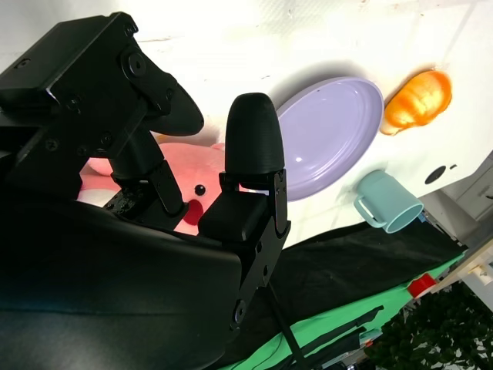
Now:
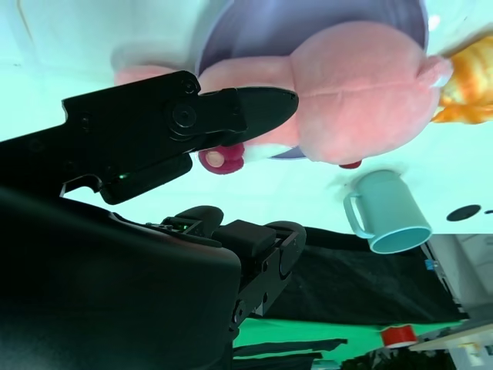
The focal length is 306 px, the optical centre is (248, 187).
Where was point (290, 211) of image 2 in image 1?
[314, 225]
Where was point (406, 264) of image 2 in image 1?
hidden
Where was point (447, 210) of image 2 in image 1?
[424, 177]
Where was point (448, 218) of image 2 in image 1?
[426, 182]
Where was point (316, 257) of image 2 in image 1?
[333, 248]
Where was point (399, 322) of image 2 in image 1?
[417, 274]
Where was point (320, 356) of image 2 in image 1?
[363, 329]
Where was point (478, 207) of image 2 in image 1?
[444, 167]
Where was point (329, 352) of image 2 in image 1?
[370, 323]
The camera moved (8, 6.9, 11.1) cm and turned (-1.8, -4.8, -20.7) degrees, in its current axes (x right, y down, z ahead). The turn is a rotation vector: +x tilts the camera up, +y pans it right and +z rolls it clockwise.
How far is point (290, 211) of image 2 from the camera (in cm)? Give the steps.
In image 1: (314, 225)
Lens distortion: small
With the camera's turn undone = (314, 225) rotated by (1.8, 4.8, 20.7) degrees = (324, 242)
Parallax in x = 324 - 290 = 34 px
Pixels from centre = 324 - 248 = 76 px
Depth = (focal length · move right - pixels from centre · move ahead) / parallax = (306 · 8 - 76 · 11.1) / 34 = (2448 - 843.6) / 34 = 1604.4 / 34 = 47.2 cm
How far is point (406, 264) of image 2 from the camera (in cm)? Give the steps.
In image 1: hidden, so can't triangulate
Estimated depth ≈ 91.9 cm
